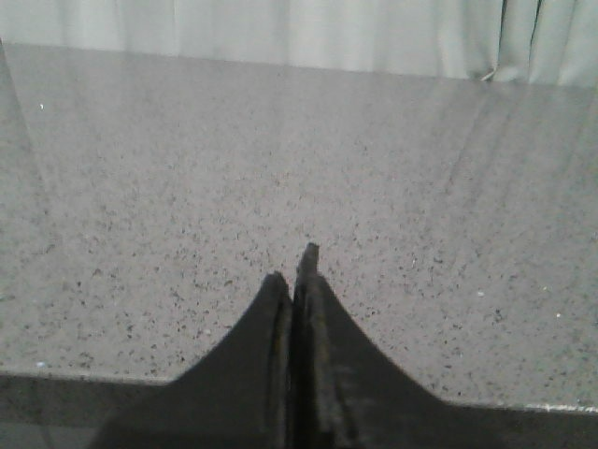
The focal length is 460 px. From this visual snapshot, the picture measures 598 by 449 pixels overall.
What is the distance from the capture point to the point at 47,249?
292mm

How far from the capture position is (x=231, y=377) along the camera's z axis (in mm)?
70

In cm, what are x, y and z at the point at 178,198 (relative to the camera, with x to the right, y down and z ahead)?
(-9.4, -0.4, 35.8)

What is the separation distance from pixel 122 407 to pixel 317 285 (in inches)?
6.24

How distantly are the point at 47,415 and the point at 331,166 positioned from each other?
0.291 metres

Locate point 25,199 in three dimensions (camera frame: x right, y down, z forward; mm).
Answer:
(-203, -3, 342)

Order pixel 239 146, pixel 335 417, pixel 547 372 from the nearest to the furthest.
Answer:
1. pixel 335 417
2. pixel 547 372
3. pixel 239 146

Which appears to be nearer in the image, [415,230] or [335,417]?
[335,417]

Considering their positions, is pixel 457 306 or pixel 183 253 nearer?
pixel 457 306

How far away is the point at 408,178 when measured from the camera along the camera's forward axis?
420mm

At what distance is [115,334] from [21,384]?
4.4 centimetres

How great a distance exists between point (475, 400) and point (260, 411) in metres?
0.188

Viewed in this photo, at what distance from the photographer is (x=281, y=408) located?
0.075 metres

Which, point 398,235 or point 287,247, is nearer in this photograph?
point 287,247

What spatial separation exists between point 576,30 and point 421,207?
0.569 meters

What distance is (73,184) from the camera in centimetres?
36.6

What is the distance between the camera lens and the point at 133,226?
0.321 meters

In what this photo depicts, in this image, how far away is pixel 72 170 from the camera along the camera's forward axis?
0.387m

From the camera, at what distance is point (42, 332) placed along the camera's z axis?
23.3cm

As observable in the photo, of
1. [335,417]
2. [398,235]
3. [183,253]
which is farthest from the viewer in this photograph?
[398,235]

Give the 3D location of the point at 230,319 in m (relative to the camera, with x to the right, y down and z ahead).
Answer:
(-0.038, 0.063, 0.249)

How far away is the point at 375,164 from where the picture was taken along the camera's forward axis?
1.452 ft
